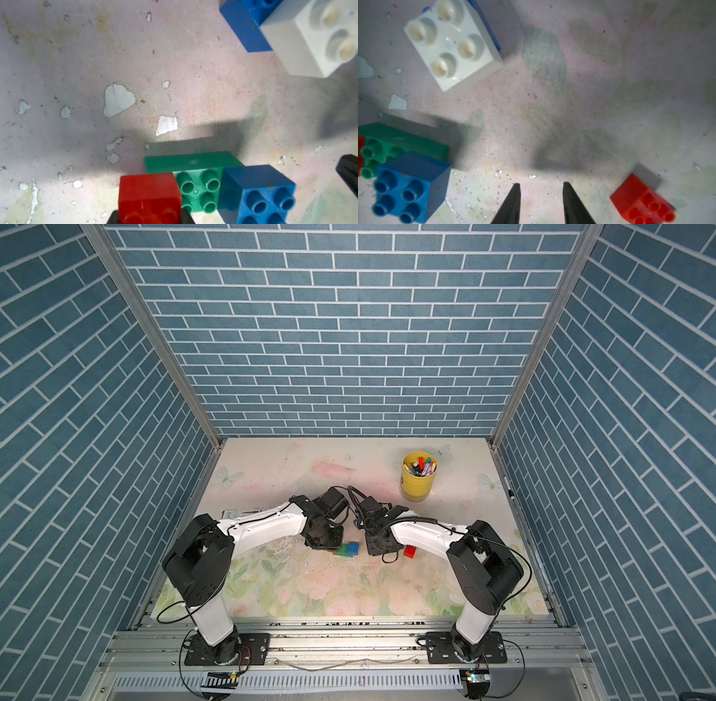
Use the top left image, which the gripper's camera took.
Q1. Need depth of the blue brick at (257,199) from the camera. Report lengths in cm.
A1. approx. 9.3 centimetres

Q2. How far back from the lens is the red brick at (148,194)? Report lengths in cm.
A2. approx. 8.0 centimetres

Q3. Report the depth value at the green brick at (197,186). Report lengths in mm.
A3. approx. 107 millimetres

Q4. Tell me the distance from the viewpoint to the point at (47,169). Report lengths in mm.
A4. approx. 93 millimetres

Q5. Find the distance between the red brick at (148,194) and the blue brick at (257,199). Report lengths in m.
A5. approx. 0.056 metres

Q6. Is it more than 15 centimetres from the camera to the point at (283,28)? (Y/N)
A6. N

